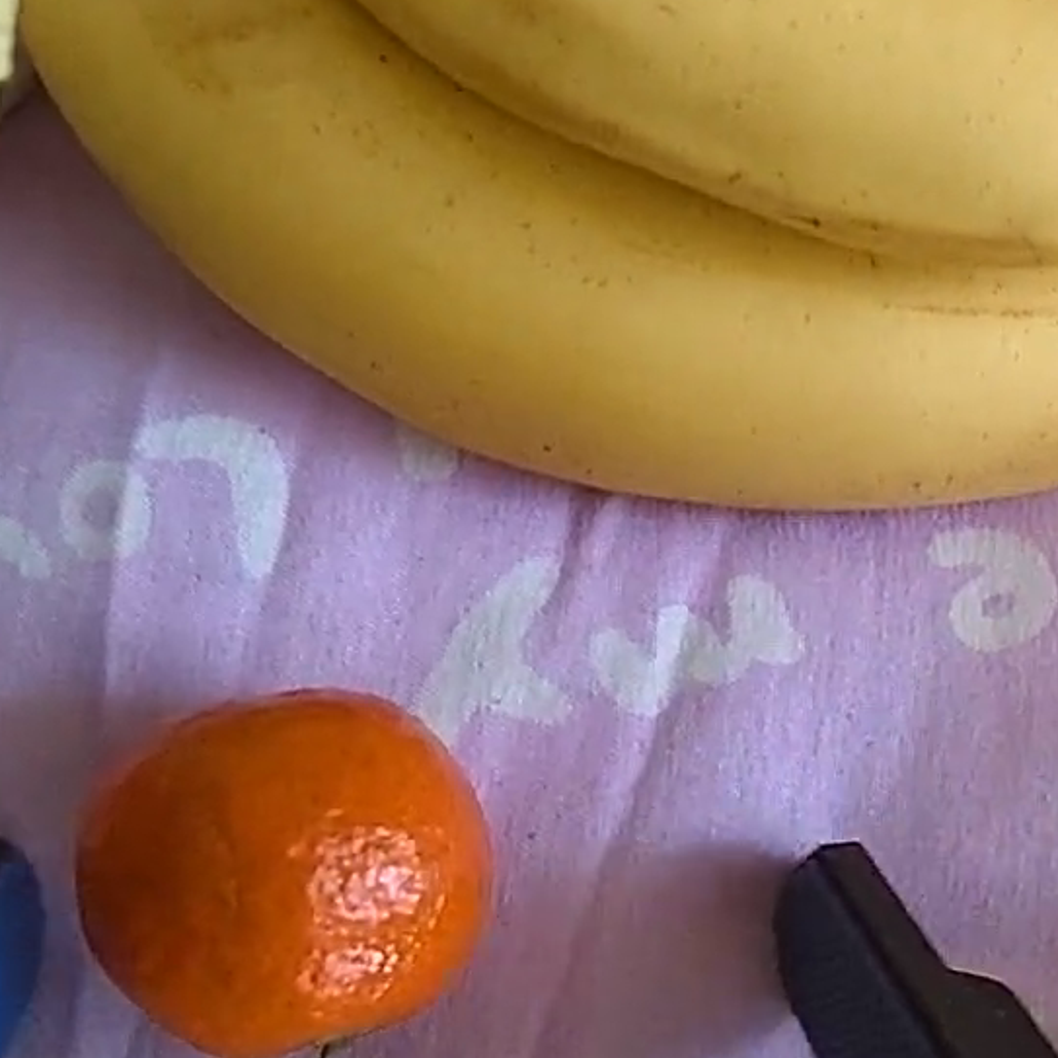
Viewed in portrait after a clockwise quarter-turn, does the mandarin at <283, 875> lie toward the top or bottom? Top
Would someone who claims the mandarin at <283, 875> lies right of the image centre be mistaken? Yes
